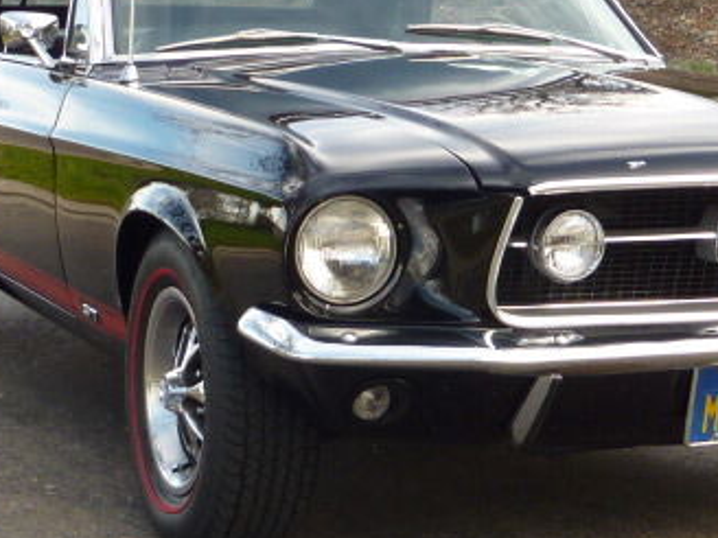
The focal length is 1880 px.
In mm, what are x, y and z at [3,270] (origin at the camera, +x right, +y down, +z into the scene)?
(-1038, 3, 5570)

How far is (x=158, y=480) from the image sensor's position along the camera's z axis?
435 cm

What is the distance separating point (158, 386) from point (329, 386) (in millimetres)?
825

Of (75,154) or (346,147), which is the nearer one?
(346,147)

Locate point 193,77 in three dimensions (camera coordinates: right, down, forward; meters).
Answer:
(-0.41, -0.47, 4.67)

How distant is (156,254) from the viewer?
13.8ft

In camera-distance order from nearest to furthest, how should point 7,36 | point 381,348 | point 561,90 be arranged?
point 381,348 → point 561,90 → point 7,36

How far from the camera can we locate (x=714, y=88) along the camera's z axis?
15.3ft

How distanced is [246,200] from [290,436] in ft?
1.65

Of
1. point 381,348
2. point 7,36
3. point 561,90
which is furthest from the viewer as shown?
point 7,36

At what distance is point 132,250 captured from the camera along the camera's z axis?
4.50 meters

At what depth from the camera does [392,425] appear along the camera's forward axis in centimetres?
376

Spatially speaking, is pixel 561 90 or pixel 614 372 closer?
pixel 614 372

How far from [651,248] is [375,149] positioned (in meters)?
0.60

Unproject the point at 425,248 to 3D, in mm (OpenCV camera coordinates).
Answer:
(130, -41, 3672)

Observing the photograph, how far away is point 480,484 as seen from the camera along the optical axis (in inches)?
189

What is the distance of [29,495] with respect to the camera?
4760 mm

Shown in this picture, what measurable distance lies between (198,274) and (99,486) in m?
1.06

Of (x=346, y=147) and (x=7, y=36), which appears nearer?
(x=346, y=147)

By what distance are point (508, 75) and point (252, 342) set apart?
121cm

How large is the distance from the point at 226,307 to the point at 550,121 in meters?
0.79

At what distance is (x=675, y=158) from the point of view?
3744 millimetres

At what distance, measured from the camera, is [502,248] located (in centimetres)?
365
